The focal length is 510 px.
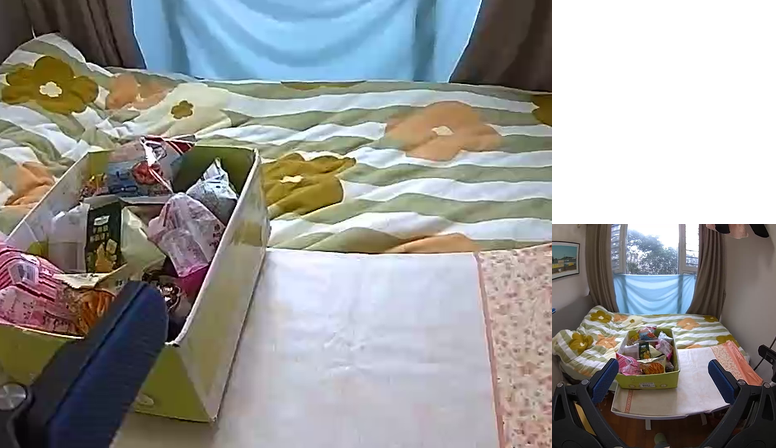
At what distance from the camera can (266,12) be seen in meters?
1.550

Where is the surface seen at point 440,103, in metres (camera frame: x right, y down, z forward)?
(0.422, -0.310, 1.234)

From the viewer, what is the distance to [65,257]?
0.514 meters

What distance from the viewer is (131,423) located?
1.455 ft

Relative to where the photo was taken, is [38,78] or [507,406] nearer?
[507,406]

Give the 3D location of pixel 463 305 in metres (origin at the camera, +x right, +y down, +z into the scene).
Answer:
(0.195, 0.091, 0.510)

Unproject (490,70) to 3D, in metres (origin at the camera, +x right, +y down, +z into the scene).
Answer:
(0.638, -0.455, 1.370)

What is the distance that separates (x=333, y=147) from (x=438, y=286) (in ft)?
2.126

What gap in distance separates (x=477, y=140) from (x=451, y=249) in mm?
389

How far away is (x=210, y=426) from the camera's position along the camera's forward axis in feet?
1.426

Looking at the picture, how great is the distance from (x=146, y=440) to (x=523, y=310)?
0.400m

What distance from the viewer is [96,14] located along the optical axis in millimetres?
1500

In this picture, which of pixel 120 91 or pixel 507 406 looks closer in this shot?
pixel 507 406

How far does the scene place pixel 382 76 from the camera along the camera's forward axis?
160.1 cm

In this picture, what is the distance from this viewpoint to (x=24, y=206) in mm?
1009

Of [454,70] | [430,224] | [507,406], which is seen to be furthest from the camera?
[454,70]

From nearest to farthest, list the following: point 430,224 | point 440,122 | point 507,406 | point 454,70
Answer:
point 507,406 < point 430,224 < point 440,122 < point 454,70

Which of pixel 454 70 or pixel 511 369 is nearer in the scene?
pixel 511 369

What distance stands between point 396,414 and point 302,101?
1.008 meters

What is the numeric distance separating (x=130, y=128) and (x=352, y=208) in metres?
0.646

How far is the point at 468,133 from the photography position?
1.123m

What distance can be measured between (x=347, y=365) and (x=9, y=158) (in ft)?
3.157

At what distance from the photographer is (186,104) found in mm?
1308
